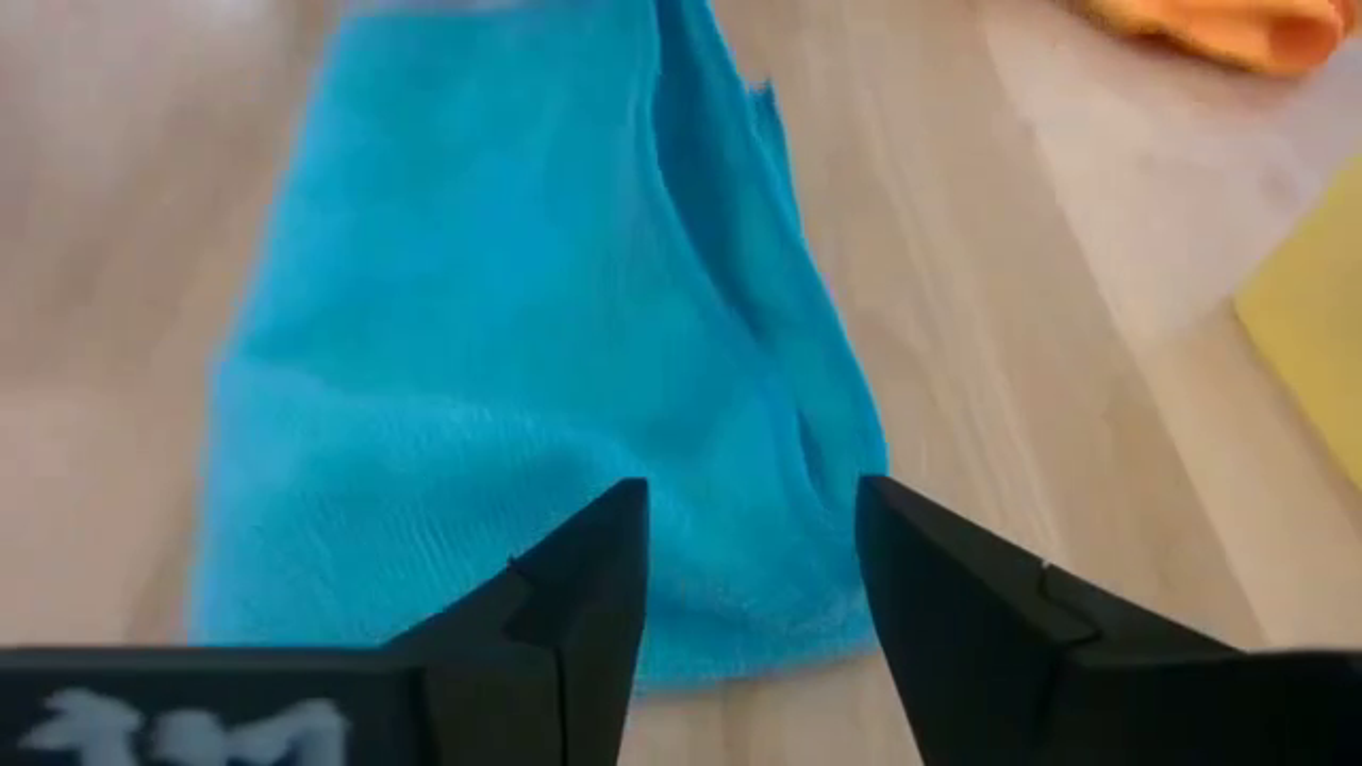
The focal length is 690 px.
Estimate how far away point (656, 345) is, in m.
0.189
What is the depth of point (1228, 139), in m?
0.314
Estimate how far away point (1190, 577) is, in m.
0.180
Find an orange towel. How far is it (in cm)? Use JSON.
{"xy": [1269, 35], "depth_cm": 35.0}
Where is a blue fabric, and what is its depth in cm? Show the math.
Position in the image: (537, 326)
Edge pixels: (247, 302), (856, 364)
Apparent span = sqrt((856 - 247)**2 + (364 - 302)**2) = 612 px
Actual span ~ 16.4 cm
Distance = focal length * actual span / apparent span = 690 * 16.4 / 612 = 18.5 cm
